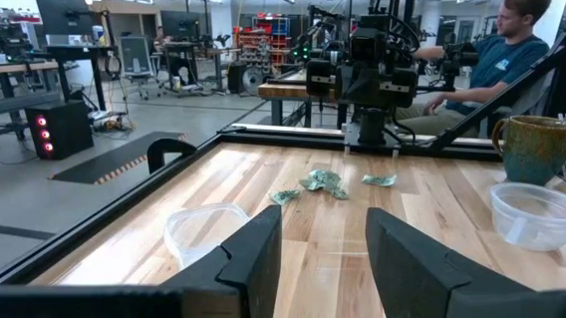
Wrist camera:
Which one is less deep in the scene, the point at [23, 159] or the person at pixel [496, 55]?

the person at pixel [496, 55]

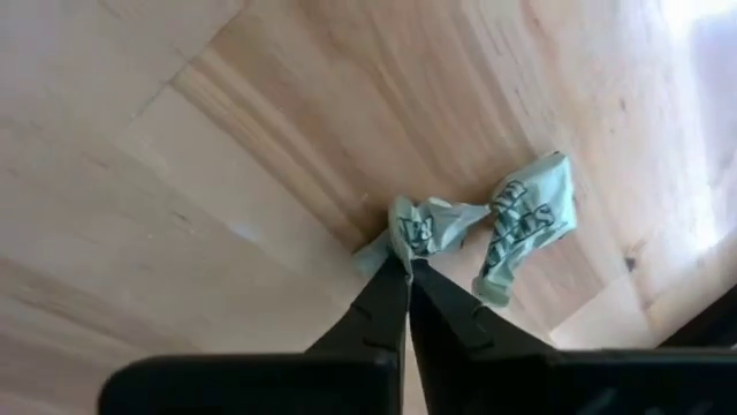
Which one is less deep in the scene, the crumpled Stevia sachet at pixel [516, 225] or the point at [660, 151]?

the crumpled Stevia sachet at pixel [516, 225]

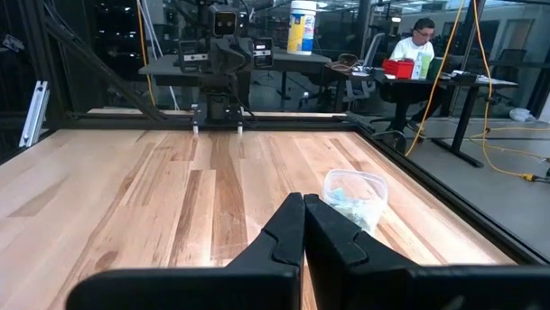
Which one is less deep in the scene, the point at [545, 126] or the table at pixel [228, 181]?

the table at pixel [228, 181]

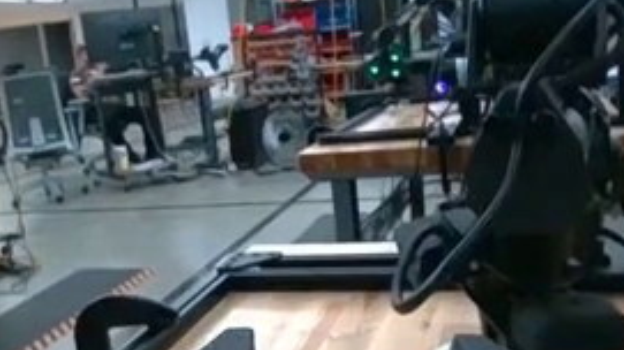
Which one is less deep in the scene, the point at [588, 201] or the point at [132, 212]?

the point at [588, 201]

